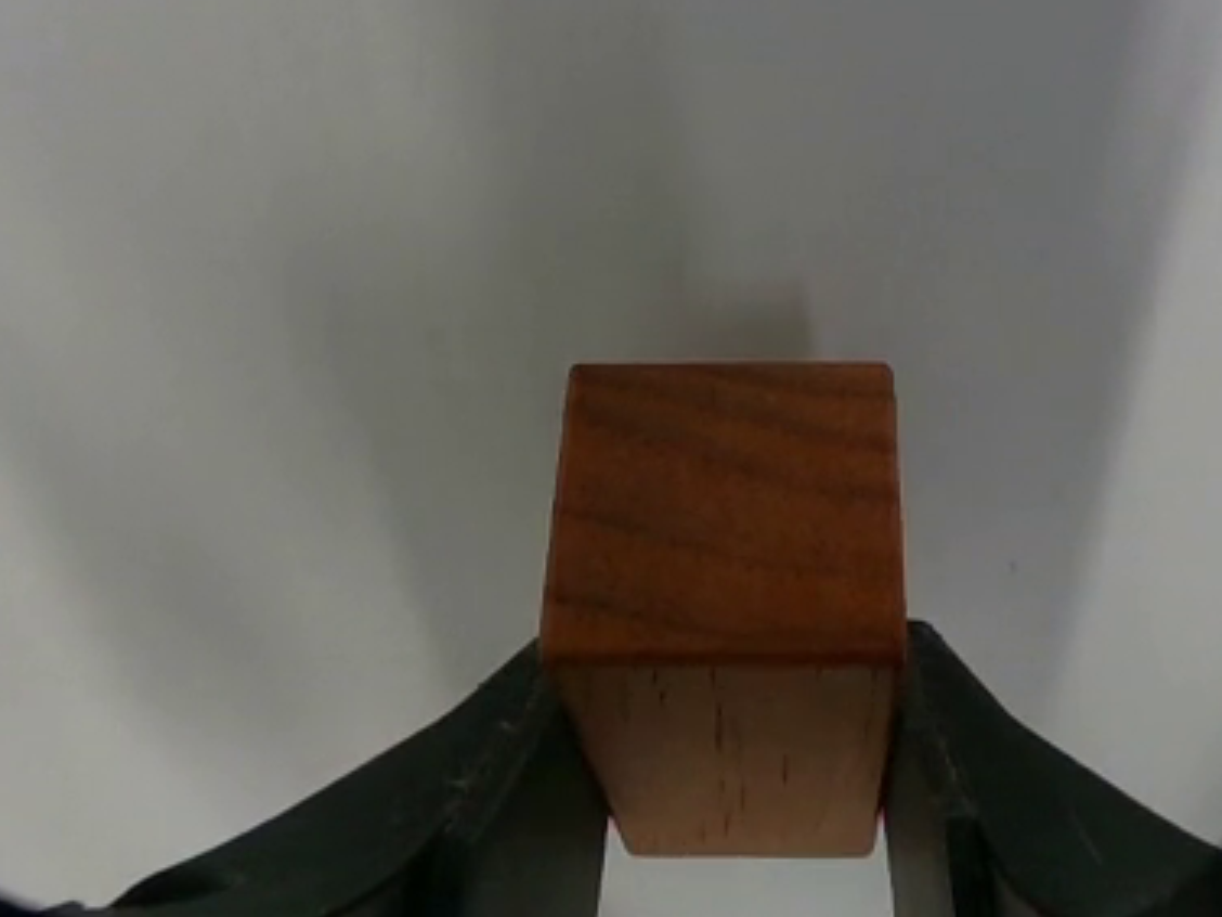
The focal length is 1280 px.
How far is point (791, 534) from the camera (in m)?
0.106
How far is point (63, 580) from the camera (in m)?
0.151
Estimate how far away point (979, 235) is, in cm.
12.3
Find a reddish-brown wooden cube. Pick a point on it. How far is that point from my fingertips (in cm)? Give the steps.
Where the fingertips would meet: at (744, 641), depth ≈ 14.9 cm
Reddish-brown wooden cube: at (719, 642), depth ≈ 10.2 cm
Forward = object depth - fingertip depth = 10.2 - 14.9 = -4.7 cm
Right of the fingertips ≈ 0.0 cm
Down from the fingertips ≈ -0.6 cm
Total distance = √(forward² + right² + down²) = √((-4.7)² + 0.0² + (-0.6)²) = 4.7 cm
